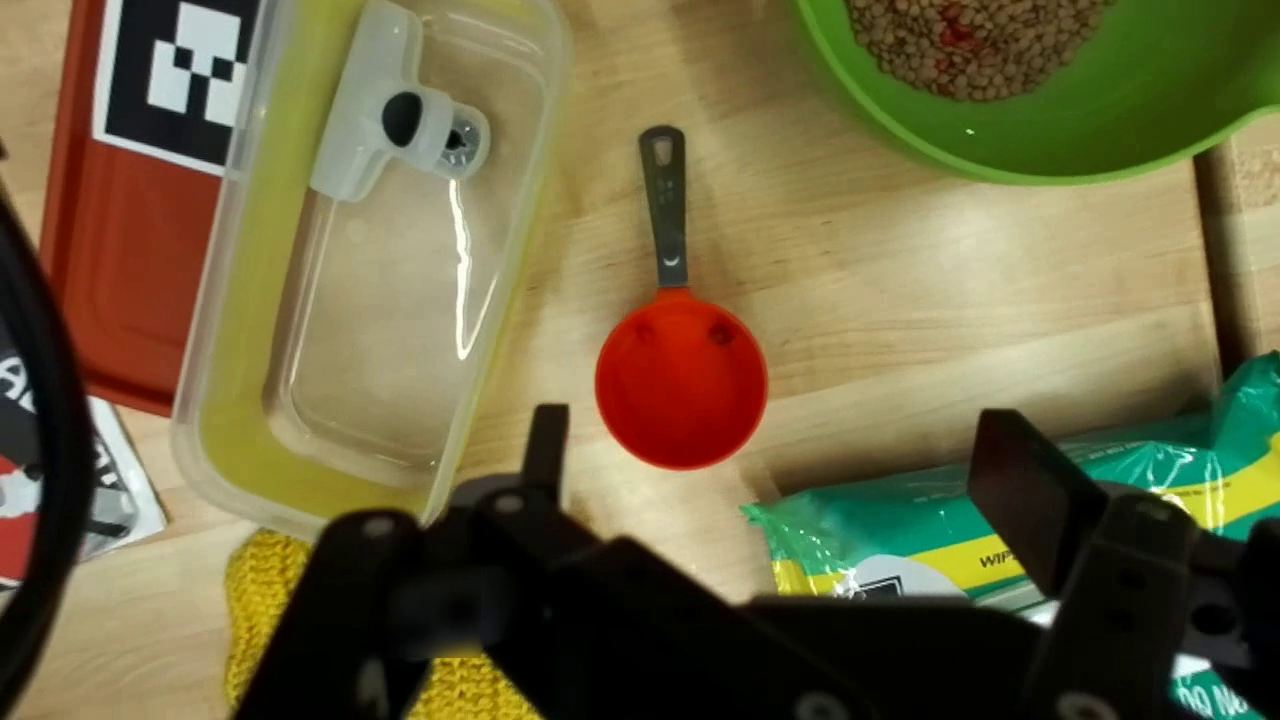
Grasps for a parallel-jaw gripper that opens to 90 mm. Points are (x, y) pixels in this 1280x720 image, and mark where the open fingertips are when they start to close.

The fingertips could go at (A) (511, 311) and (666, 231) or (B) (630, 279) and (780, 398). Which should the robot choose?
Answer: B

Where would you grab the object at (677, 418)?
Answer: [[581, 378], [765, 315]]

